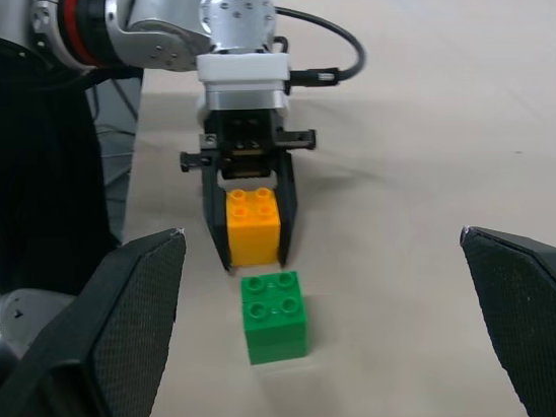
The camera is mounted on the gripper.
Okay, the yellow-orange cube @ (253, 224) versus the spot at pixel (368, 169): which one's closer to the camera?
the yellow-orange cube @ (253, 224)
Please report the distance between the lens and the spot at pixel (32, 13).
28.2 cm
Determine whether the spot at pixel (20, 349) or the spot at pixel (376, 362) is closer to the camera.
the spot at pixel (376, 362)
